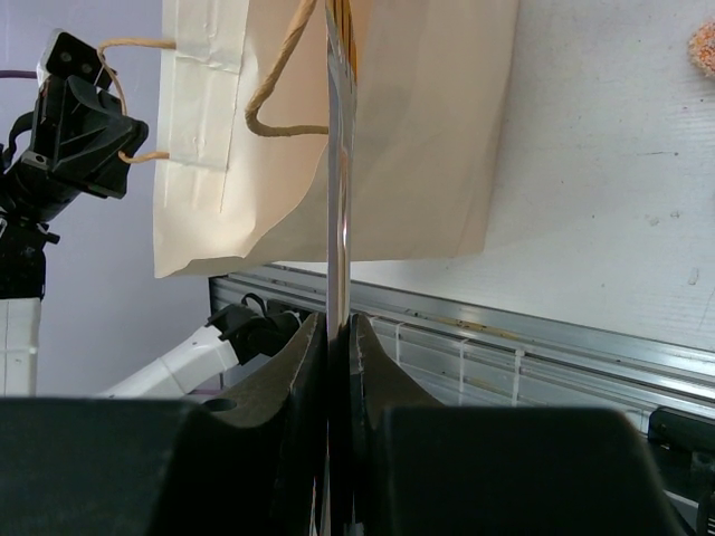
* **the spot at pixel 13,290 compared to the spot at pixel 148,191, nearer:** the spot at pixel 13,290
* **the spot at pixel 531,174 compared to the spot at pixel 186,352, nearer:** the spot at pixel 531,174
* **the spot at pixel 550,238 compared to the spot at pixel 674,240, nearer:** the spot at pixel 674,240
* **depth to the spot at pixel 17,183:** 40.2cm
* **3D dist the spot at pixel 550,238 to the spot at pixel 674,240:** 10.2cm
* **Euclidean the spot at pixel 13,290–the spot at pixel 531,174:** 52.1cm
